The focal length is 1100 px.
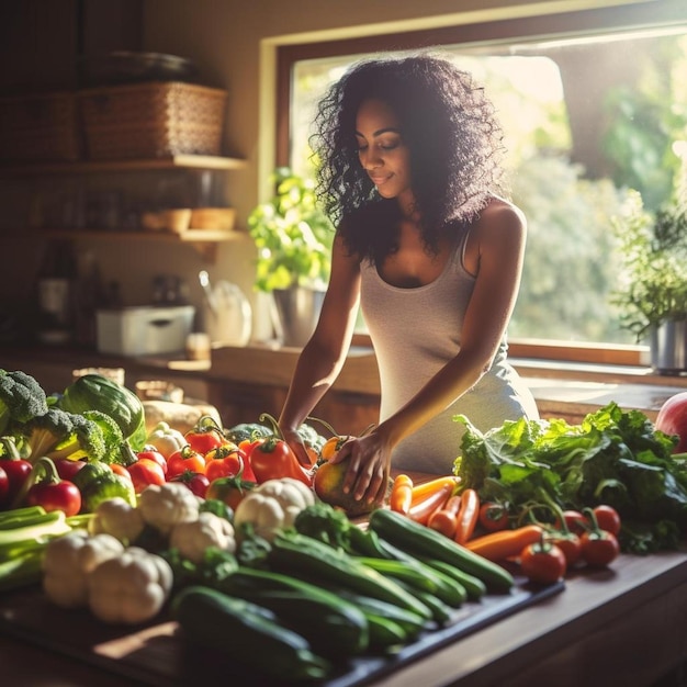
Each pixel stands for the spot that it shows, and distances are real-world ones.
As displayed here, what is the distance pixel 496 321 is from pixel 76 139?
3.00 m

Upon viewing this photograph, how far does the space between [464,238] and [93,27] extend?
2989 mm

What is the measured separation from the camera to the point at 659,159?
3.64m

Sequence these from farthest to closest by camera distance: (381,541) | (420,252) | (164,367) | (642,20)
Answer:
(164,367) > (642,20) > (420,252) > (381,541)

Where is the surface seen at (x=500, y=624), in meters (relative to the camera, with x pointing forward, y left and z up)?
(1.34, -0.19, -0.34)

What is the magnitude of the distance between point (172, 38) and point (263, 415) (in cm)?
301

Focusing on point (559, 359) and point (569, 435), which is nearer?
point (569, 435)

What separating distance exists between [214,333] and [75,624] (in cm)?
310

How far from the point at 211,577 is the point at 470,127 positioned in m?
1.30

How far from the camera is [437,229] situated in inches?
90.4

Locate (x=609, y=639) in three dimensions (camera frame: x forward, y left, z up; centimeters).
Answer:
(147, -35, -39)

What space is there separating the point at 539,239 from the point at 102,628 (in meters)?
2.89

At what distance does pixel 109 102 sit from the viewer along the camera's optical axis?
14.6 ft

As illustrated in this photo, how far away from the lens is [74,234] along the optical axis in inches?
186

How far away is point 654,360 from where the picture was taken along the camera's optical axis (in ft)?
11.5

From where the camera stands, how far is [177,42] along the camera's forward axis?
4617mm

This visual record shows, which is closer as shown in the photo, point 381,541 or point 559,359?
point 381,541

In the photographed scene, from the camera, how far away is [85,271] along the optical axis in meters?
5.03

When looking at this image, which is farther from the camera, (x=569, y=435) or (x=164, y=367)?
(x=164, y=367)

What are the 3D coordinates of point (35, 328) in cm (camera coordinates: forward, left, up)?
(506, 141, 7)

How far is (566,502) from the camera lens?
5.82ft

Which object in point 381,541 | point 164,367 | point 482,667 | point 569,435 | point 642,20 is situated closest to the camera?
point 482,667

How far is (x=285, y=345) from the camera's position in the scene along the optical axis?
4094mm
